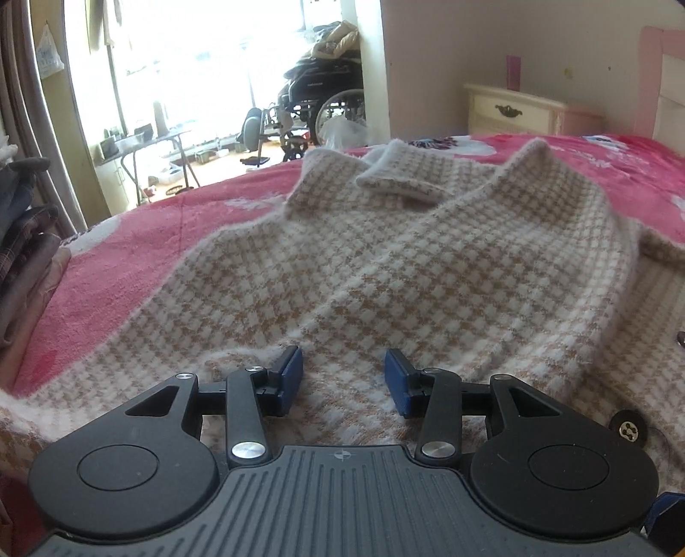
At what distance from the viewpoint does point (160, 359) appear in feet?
0.578

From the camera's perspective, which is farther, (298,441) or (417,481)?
(298,441)

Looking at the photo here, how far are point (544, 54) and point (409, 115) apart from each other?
0.819 metres

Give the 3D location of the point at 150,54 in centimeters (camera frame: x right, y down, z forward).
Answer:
(-162.4, -191.5, 180.0)

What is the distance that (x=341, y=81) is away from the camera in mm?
1558

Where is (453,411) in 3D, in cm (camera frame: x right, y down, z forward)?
(3.0, 3.5, 7.8)

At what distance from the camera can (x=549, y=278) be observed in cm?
18.0

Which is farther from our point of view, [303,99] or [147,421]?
[303,99]

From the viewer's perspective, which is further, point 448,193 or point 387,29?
point 387,29

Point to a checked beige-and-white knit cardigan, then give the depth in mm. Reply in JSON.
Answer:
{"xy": [385, 266], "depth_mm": 212}

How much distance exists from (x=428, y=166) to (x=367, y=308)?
0.744 ft

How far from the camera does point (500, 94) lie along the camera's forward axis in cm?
106.1

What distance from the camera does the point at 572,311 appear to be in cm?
15.6

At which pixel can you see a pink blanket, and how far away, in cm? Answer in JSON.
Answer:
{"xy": [128, 256], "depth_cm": 29.1}

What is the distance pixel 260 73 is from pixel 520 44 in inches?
84.64

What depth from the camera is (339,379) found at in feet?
0.524

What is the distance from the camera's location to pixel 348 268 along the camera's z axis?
229mm

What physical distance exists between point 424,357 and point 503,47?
180.6cm

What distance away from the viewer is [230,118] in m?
2.481
